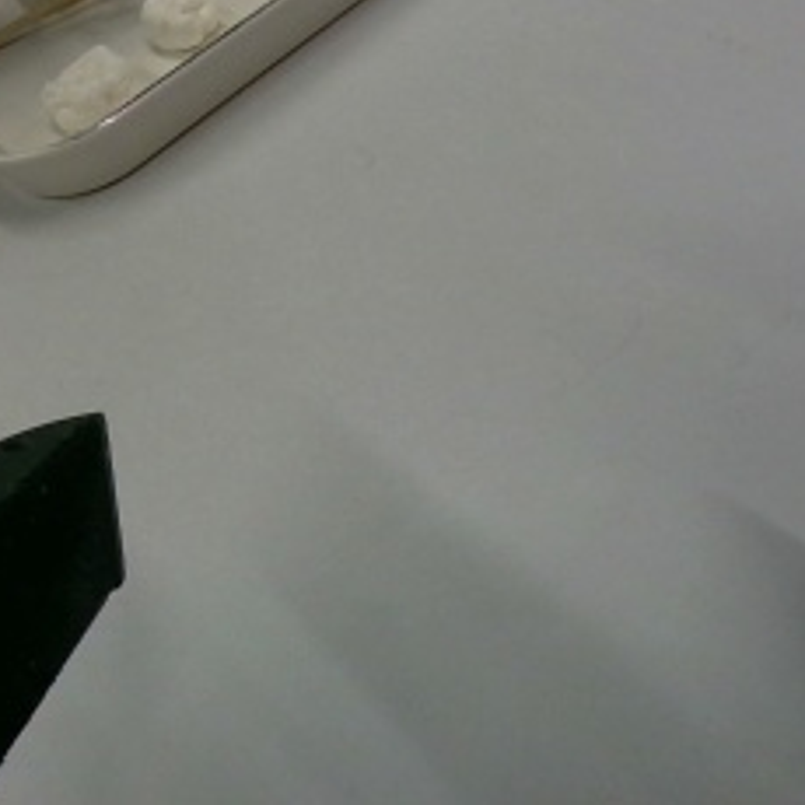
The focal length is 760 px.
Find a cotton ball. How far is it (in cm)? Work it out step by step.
Pixel: (99, 78)
Endpoints: (54, 118), (128, 59)
Size in pixels = sqrt((128 - 54)**2 + (118 - 59)**2) = 95 px
Real size ~ 2.5 cm
Depth = focal length * real size / size in pixels = 760 * 2.5 / 95 = 20.0 cm
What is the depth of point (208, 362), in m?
0.15
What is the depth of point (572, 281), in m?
0.15
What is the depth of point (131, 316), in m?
0.16
